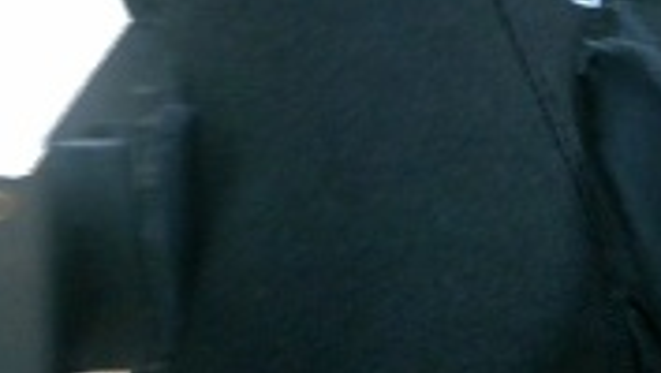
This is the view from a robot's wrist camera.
Q: Could you estimate how far the glove at (371,9) is from the camera? I need it in inches.
A: 3.6
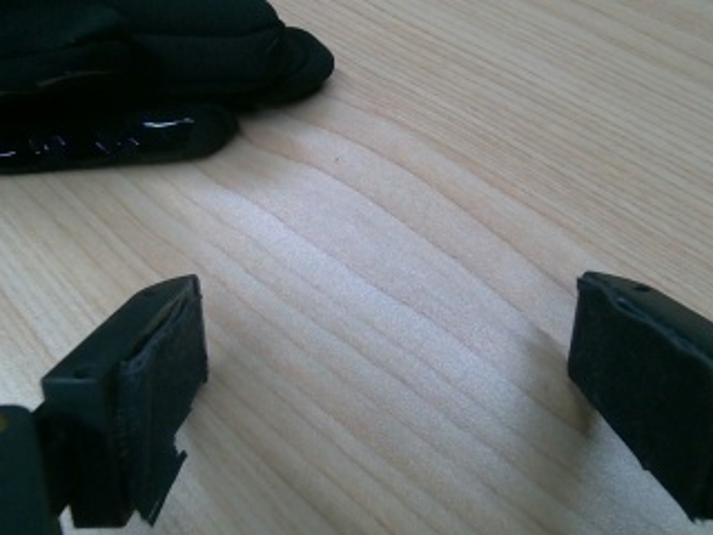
Q: Could you estimate how far the glove at (76,67) is from the camera? I need it in inches.
A: 4.4
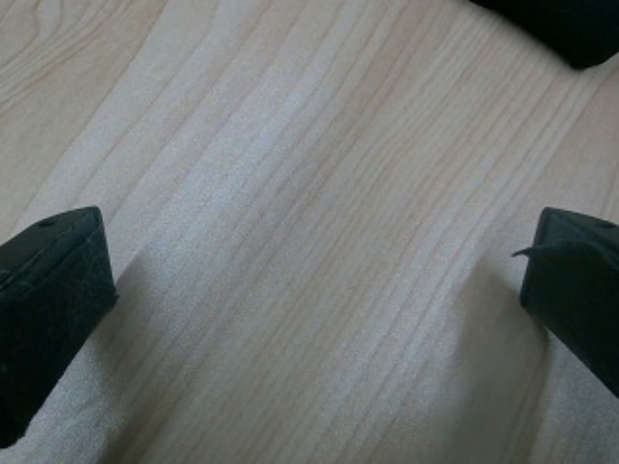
Q: Could you estimate how far the black glove at (575,29) is from the camera? I need it in inches.
A: 4.8
